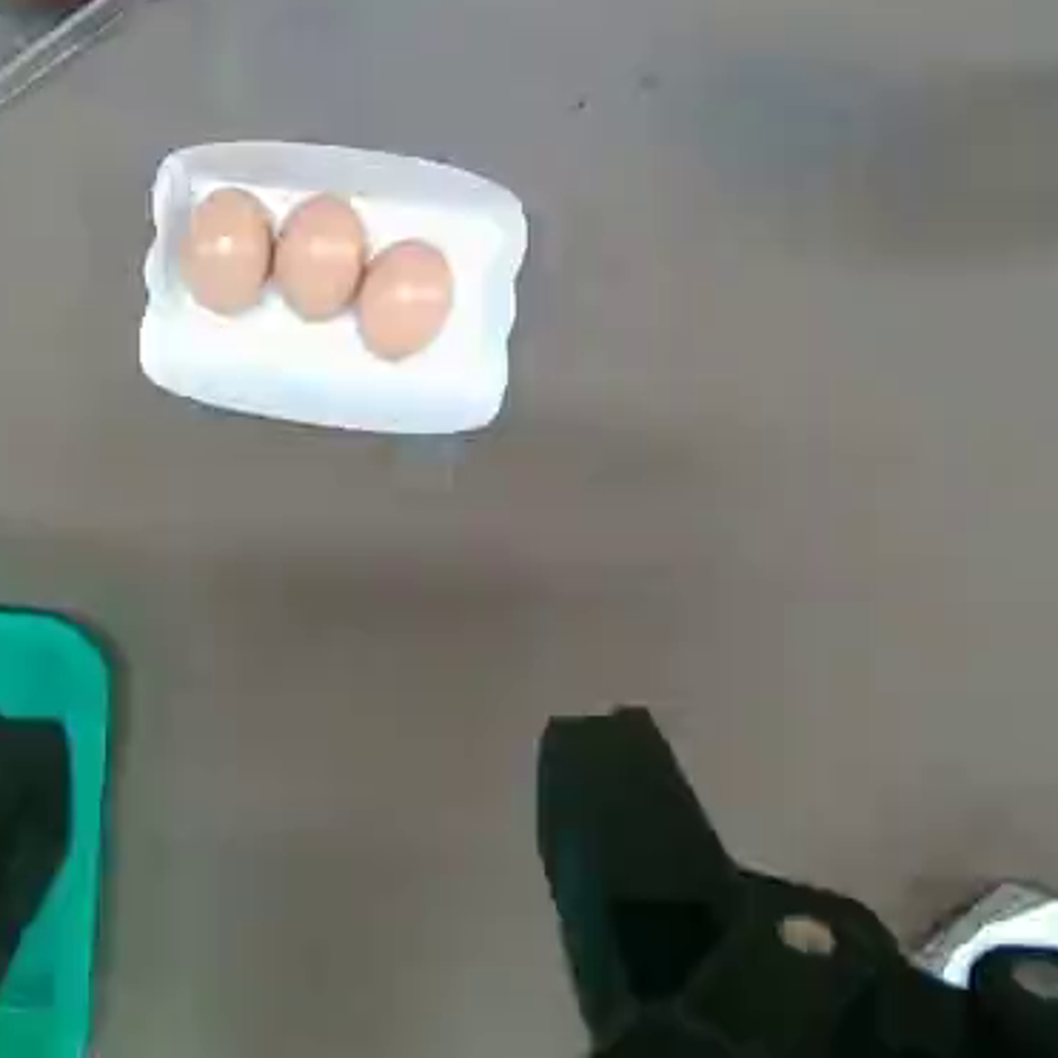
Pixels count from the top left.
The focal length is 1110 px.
Q: width of the egg box at (332, 295) (mm)? Roughly is fine.
A: 175 mm
Q: Q: distance between the brown table at (802, 491) and the egg box at (332, 295) (mm)? Roughly is fine.
A: 259 mm
Q: Tell me the distance from the viewpoint to the egg box at (332, 295). I need it in mm. Roughly is fine.
A: 510 mm
